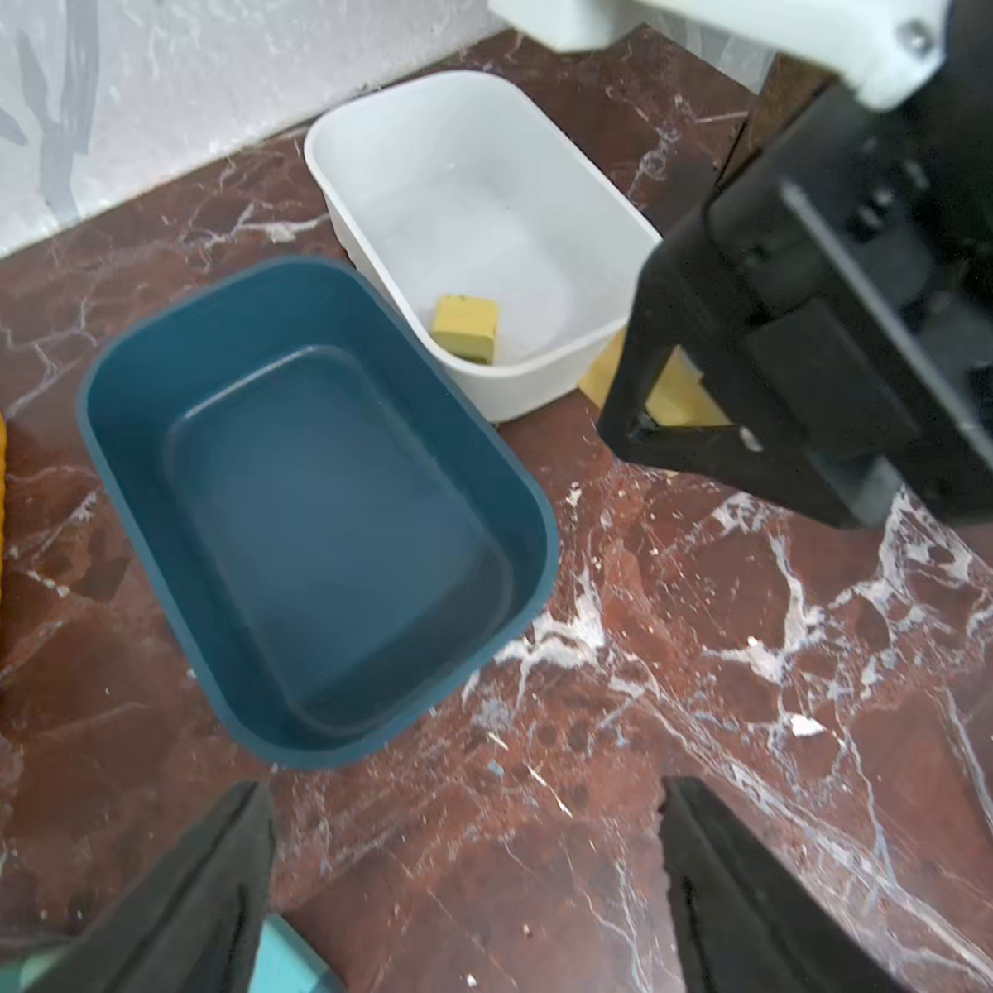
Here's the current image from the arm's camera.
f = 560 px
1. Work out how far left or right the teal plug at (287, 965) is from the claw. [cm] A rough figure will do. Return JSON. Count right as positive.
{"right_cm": -7}
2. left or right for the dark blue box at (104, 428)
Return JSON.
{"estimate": "left"}
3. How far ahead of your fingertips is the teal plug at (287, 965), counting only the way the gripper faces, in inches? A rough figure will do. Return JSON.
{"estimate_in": 2}
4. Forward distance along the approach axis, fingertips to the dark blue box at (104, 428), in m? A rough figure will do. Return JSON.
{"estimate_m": 0.20}
